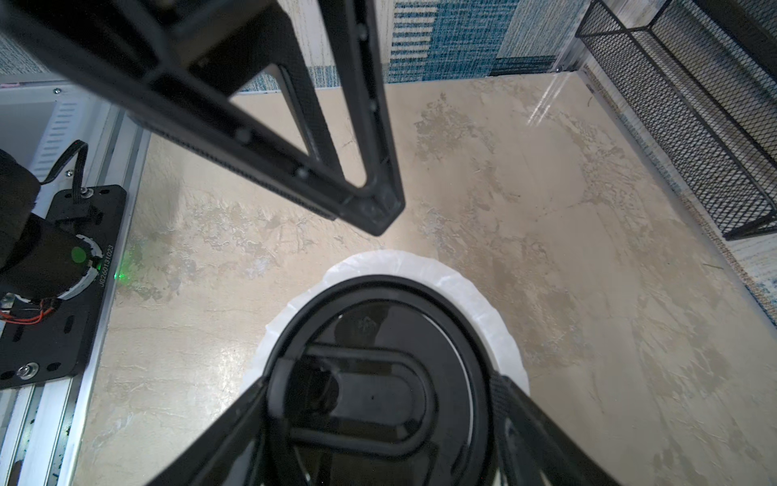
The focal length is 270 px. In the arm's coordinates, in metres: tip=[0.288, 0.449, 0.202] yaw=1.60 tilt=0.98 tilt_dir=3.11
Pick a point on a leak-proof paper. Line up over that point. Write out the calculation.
Leak-proof paper: at (390, 262)
Where the gripper would land: (385, 396)
Error right in the picture ≈ 0.003 m
Error up in the picture ≈ 0.054 m
Picture right, in the arm's axes = (cos(yaw), sin(yaw)) = (cos(1.60), sin(1.60)) = (-0.029, 1.000)
Picture up, in the arm's axes = (-sin(yaw), cos(yaw)) = (-1.000, -0.029)
Move = error right * picture right + error up * picture up = 0.003 * (-0.029, 1.000) + 0.054 * (-1.000, -0.029) = (-0.054, 0.001) m
Goal = tip + move = (0.288, 0.449) + (-0.054, 0.001) = (0.234, 0.450) m
Length of the move = sqrt((-0.054)^2 + 0.001^2) = 0.054 m
Lined up to begin with (within 0.02 m)? 0.054 >= 0.02, so no
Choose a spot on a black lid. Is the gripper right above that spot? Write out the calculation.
Black lid: at (378, 328)
Where the gripper would land: (385, 396)
Error right in the picture ≈ -0.003 m
Error up in the picture ≈ 0.022 m
Picture right, in the arm's axes = (cos(yaw), sin(yaw)) = (cos(1.60), sin(1.60)) = (-0.029, 1.000)
Picture up, in the arm's axes = (-sin(yaw), cos(yaw)) = (-1.000, -0.029)
Move = error right * picture right + error up * picture up = -0.003 * (-0.029, 1.000) + 0.022 * (-1.000, -0.029) = (-0.022, -0.004) m
Goal = tip + move = (0.288, 0.449) + (-0.022, -0.004) = (0.266, 0.445) m
Length of the move = sqrt((-0.022)^2 + (-0.004)^2) = 0.022 m
Lined up (within 0.02 m)? 0.022 >= 0.02, so no
